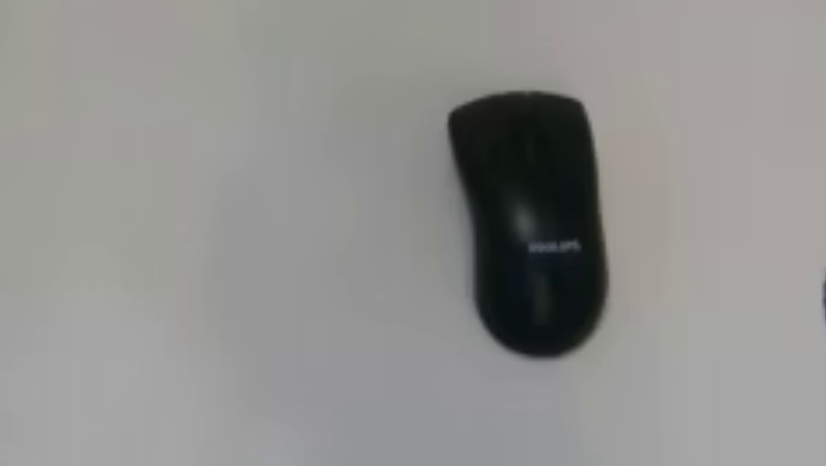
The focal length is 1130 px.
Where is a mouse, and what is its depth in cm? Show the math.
Pixel: (523, 141)
Opposite edges: (514, 92), (554, 355)
Span in pixels = √((554 - 514)² + (355 - 92)²) = 266 px
True span ≈ 11.0 cm
Distance = focal length · true span / span in pixels = 1130 · 11.0 / 266 = 46.7 cm
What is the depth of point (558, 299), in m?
0.451
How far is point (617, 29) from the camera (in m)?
0.510
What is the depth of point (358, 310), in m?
0.469
